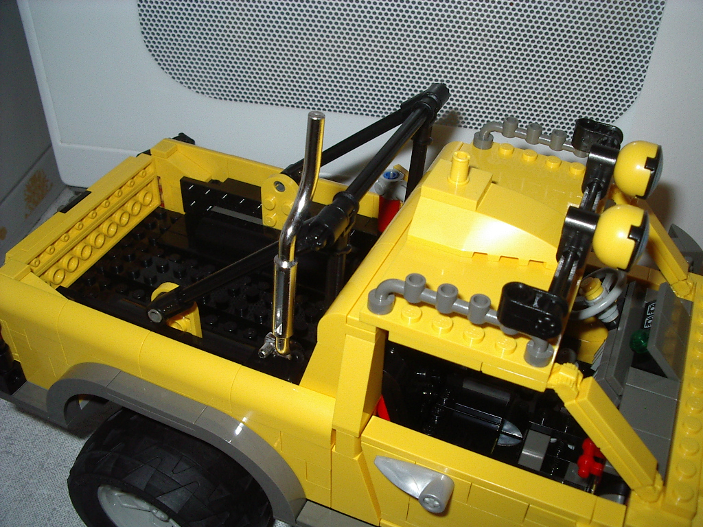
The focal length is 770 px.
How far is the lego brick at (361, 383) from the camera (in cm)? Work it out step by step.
Edge pixels: (367, 340), (352, 435)
True size ≈ 2.6 cm
Apparent size = √((367 − 352)² + (435 − 340)²) = 96 px
Depth = focal length × true size / apparent size = 770 × 2.6 / 96 = 20.9 cm
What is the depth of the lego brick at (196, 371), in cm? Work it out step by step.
Edge pixels: (140, 351), (231, 387)
True size ≈ 3.0 cm
Apparent size = √((231 − 140)² + (387 − 351)²) = 98 px
Depth = focal length × true size / apparent size = 770 × 3.0 / 98 = 23.6 cm
